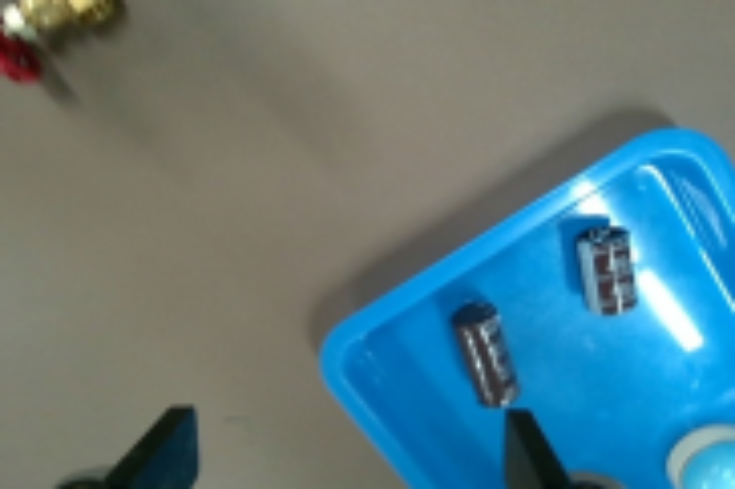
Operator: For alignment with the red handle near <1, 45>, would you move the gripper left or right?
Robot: My answer: left.
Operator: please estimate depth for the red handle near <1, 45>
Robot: Roughly 27.7 centimeters from the viewpoint.
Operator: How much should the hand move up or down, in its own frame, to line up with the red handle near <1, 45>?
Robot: Just 15.6 centimeters up.
